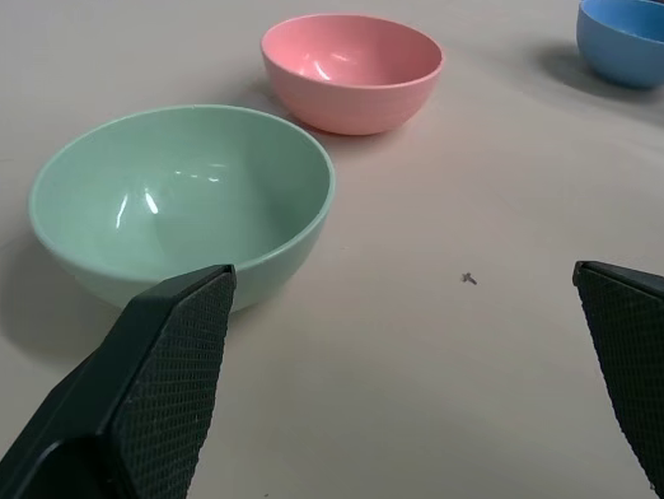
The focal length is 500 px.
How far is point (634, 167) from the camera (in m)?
0.362
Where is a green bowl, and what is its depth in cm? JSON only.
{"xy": [182, 203], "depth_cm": 27.0}
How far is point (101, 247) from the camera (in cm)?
22.8
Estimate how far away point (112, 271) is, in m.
0.175
